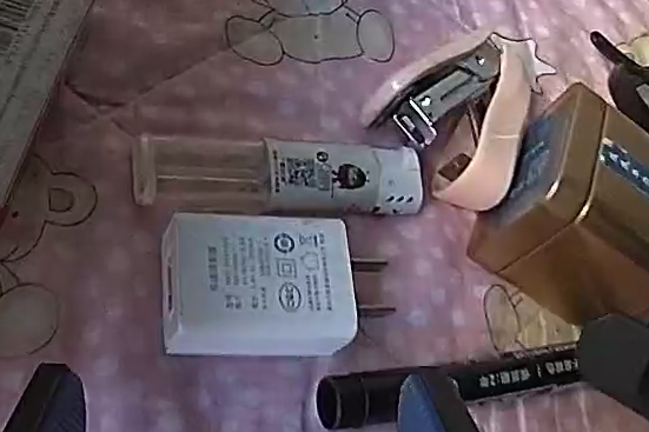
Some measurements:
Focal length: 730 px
I need to know which of the pink stapler and the charger is farther from the camera. the pink stapler
Estimate how far the charger located at (243, 285) lies from the pink stapler located at (465, 93) in the physical scene. Roughly is fine. Write numbers in words. four inches
Hey, how wide's the charger? Roughly is fine. Write numbers in words. two inches
